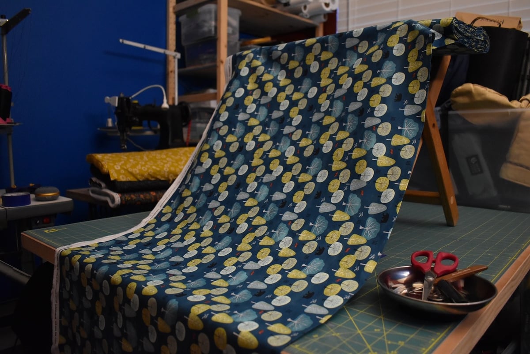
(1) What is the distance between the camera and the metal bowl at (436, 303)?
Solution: About 0.628m.
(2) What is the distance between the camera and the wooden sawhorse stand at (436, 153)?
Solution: About 0.941m.
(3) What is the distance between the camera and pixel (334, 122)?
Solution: About 0.896m.
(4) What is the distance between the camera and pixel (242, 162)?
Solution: About 0.964m.
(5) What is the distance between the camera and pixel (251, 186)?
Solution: About 0.916m.
